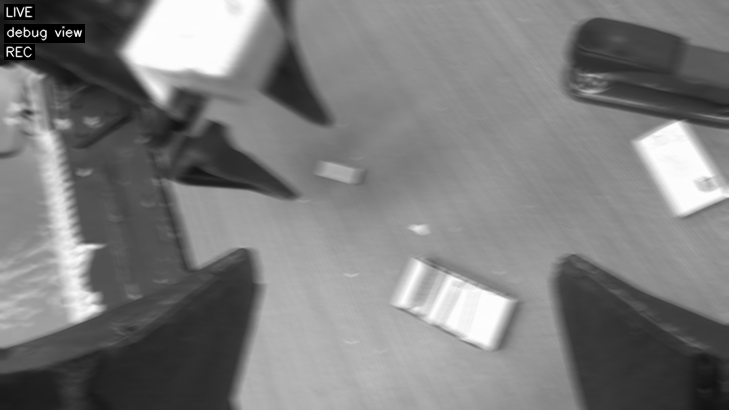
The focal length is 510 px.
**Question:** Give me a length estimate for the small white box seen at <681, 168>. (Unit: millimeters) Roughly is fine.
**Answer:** approx. 56 mm

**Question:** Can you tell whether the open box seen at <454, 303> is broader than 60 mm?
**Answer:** no

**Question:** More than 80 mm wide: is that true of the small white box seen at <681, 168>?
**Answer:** no

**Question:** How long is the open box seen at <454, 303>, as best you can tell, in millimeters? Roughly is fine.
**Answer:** approx. 75 mm

